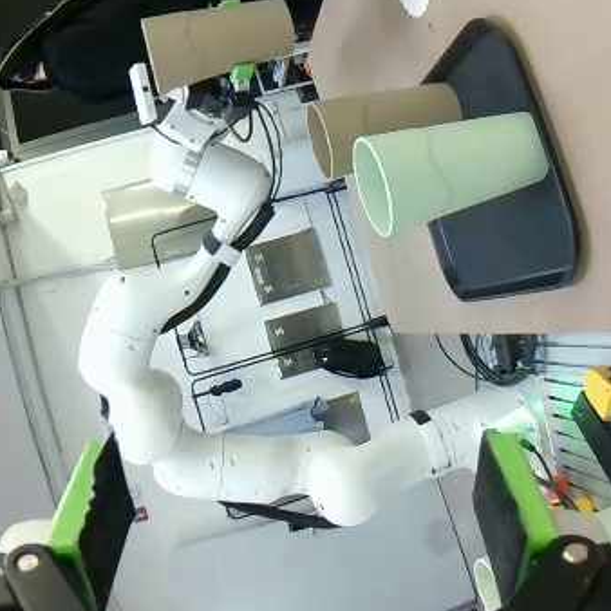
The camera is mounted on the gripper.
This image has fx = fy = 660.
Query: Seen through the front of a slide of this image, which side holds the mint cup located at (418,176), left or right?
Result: right
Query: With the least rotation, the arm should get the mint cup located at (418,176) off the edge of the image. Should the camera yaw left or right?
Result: left
